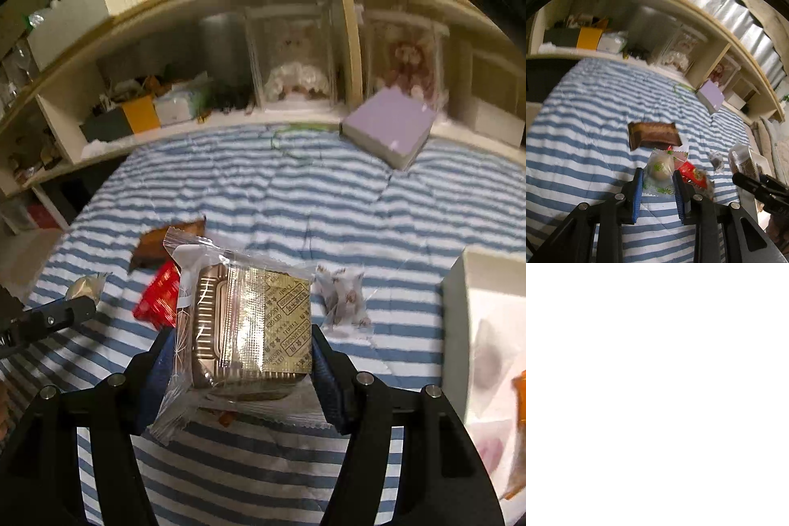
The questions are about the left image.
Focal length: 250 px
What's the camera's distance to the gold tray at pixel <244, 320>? The camera is 3.4 inches from the gold tray at pixel <244, 320>.
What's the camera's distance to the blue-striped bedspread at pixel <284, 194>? The camera is 10.1 inches from the blue-striped bedspread at pixel <284, 194>.
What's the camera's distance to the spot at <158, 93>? The camera is 17.0 inches from the spot at <158, 93>.
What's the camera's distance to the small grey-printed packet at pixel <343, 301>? The camera is 6.9 inches from the small grey-printed packet at pixel <343, 301>.
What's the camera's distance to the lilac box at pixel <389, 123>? The camera is 10.4 inches from the lilac box at pixel <389, 123>.
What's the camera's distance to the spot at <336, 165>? The camera is 10.7 inches from the spot at <336, 165>.
